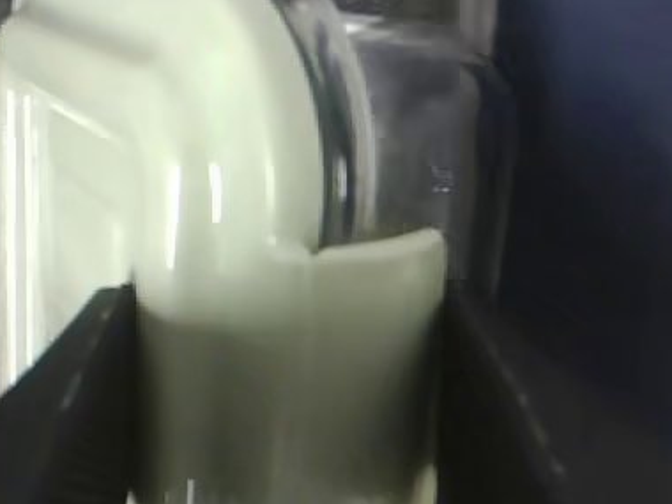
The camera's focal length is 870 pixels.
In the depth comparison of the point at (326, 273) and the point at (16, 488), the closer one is the point at (16, 488).
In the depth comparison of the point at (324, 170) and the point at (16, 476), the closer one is the point at (16, 476).
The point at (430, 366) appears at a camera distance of 0.11m.
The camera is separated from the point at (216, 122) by 0.10m.
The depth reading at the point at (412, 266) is 0.10m.
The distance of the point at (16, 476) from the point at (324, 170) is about 0.04m.
